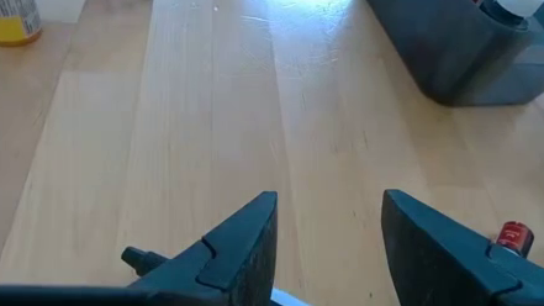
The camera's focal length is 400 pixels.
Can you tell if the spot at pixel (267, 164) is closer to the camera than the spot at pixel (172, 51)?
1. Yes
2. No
1
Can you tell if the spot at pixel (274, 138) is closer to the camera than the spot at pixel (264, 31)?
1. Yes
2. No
1
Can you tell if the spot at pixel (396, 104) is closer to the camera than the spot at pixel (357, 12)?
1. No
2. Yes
2
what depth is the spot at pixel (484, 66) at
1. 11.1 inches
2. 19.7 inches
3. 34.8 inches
1
